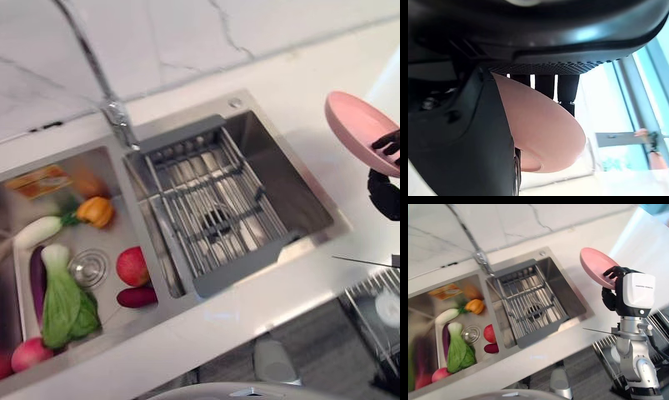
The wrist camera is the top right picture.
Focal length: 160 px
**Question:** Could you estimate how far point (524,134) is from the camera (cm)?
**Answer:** 9.3 centimeters

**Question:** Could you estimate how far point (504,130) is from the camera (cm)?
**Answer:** 7.2 centimeters

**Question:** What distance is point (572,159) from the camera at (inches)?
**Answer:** 4.2 inches

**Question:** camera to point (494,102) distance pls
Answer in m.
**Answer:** 0.066 meters

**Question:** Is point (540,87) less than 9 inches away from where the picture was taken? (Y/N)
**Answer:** Y

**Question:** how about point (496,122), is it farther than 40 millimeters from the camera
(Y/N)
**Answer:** Y

